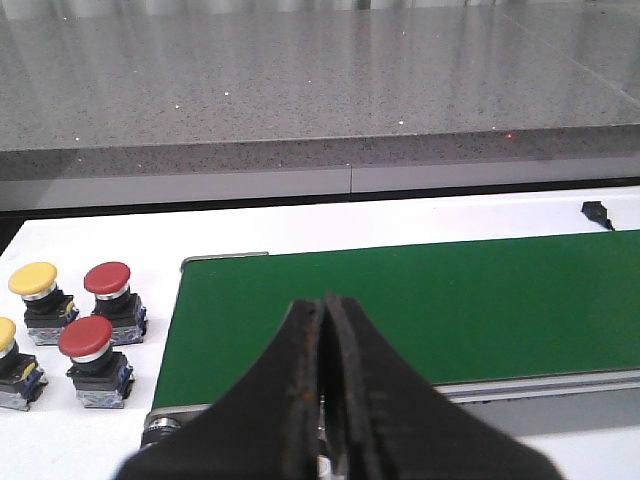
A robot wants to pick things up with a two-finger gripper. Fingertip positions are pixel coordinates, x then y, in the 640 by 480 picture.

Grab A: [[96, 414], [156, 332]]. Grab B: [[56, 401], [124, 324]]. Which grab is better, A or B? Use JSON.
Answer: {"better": "B", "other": "slips"}

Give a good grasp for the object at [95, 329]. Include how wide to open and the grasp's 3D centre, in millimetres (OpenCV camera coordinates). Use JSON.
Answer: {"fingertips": [[54, 378], [133, 341]], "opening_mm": 60, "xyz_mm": [-176, 110, 386]}

